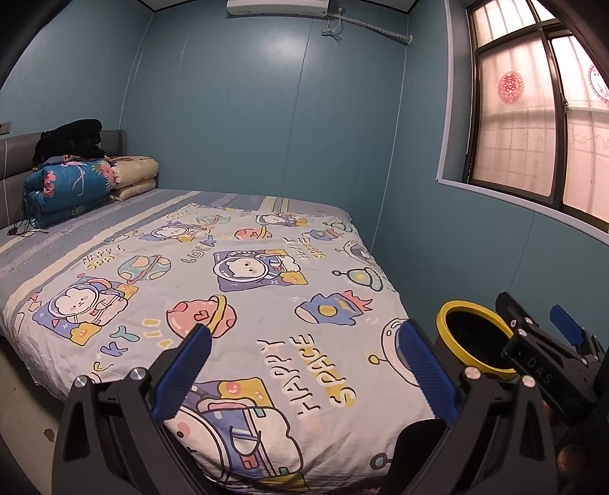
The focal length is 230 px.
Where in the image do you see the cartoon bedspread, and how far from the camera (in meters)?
(213, 289), 0.558 meters

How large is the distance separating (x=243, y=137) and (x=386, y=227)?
1.384 meters

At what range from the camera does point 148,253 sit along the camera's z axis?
666 mm

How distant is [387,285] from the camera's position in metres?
0.719

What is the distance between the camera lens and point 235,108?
5.261 feet

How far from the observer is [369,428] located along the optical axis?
26.4 centimetres

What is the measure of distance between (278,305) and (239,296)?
0.099 m

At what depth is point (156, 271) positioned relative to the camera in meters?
0.579

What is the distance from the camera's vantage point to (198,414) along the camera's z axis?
240 mm

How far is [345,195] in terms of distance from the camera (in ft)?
6.192

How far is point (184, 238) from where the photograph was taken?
812 millimetres

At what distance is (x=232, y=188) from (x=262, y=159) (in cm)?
35.9

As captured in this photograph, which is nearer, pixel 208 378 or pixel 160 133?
pixel 208 378

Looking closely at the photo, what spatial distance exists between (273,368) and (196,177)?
6.434 feet

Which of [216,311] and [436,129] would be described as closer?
[216,311]

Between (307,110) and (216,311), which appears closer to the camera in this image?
(216,311)

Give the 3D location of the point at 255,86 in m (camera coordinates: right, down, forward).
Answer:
(-0.408, -1.436, 1.527)

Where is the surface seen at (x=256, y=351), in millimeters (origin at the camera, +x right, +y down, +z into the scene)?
(-85, 164, 387)
